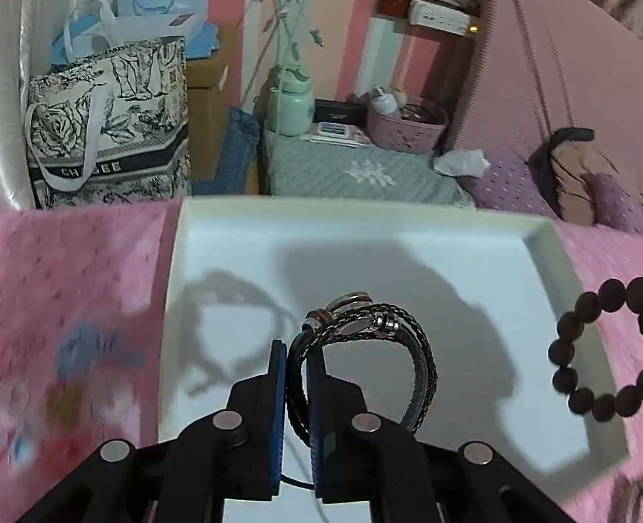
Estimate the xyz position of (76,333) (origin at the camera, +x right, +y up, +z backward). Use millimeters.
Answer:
(-148, -44, -179)

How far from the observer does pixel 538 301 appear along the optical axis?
281mm

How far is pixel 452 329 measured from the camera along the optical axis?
0.250 meters

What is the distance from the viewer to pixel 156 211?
257 mm

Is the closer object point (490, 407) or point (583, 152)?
point (490, 407)

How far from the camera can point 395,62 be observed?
0.801 m

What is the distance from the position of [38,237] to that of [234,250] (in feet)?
0.550

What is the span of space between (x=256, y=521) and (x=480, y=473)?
0.154 m

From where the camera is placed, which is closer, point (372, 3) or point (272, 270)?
point (272, 270)

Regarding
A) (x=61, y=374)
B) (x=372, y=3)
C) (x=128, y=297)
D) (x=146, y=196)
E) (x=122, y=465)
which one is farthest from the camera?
(x=372, y=3)

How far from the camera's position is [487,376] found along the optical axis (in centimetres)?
23.3

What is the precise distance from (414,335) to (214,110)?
61.3 cm

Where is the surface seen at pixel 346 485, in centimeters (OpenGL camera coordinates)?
(0.6, -4.7, -6.5)

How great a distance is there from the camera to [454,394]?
22.2 cm

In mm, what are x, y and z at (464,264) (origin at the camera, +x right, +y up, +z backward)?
(120, -2, -287)

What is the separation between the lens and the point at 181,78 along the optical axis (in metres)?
0.444

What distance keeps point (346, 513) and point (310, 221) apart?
0.199 m

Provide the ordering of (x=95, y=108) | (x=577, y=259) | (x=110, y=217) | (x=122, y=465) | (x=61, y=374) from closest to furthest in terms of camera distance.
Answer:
1. (x=122, y=465)
2. (x=61, y=374)
3. (x=110, y=217)
4. (x=577, y=259)
5. (x=95, y=108)

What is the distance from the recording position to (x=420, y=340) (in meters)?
0.138

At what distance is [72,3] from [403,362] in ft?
2.920

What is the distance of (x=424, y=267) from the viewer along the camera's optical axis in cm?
27.7

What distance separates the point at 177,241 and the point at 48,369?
0.390 feet
